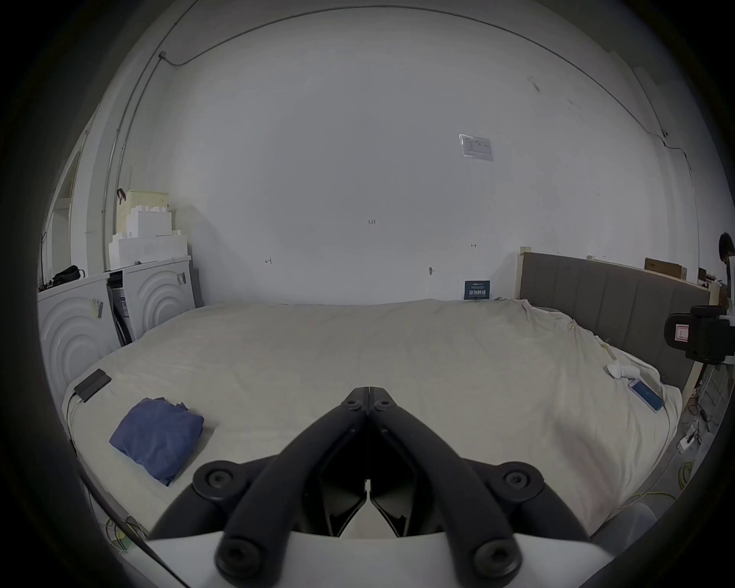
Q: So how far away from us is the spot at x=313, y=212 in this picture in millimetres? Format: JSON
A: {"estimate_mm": 1174}
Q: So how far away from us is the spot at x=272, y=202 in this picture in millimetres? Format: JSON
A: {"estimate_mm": 1162}
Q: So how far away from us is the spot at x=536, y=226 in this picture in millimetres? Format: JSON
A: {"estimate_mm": 1129}
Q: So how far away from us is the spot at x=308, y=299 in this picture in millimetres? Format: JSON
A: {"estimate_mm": 1290}
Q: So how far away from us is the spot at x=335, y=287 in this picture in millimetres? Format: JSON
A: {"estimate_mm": 1268}
